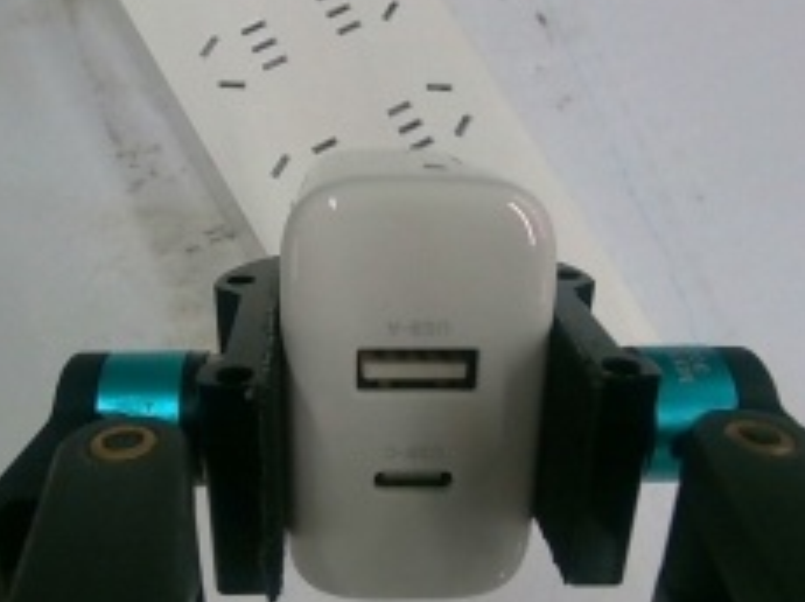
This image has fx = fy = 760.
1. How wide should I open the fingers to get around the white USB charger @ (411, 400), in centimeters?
3.1 cm
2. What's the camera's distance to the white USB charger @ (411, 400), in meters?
The white USB charger @ (411, 400) sits about 0.093 m away.
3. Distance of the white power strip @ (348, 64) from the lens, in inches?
Close to 8.8 in.
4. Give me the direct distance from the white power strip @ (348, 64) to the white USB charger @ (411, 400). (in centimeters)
approx 16.1 cm
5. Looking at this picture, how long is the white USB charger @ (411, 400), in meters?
0.054 m end to end.
